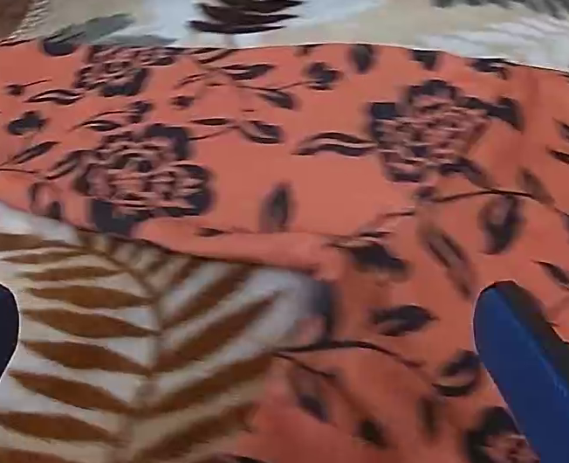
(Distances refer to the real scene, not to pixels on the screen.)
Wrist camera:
The Euclidean distance from the point at (422,9) to the point at (525,274) measures 22.3 centimetres.
The point at (380,333) lies at a distance from the point at (559,432) of about 11.7 centimetres.
The photo places the point at (442,171) at a depth of 24.5 centimetres.
